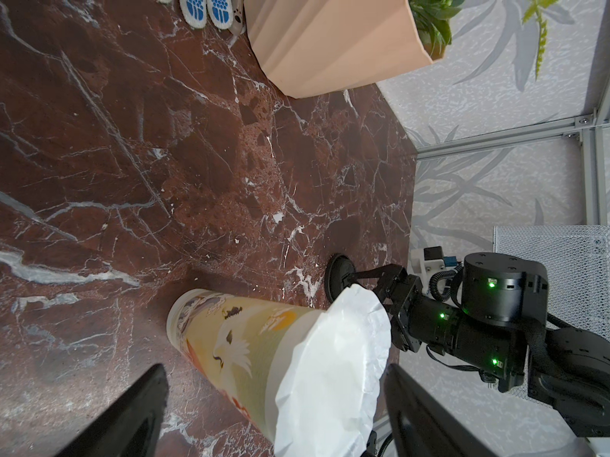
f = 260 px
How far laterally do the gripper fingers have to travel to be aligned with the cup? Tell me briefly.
That's 1.0 inches to the left.
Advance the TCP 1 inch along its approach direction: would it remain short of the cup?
yes
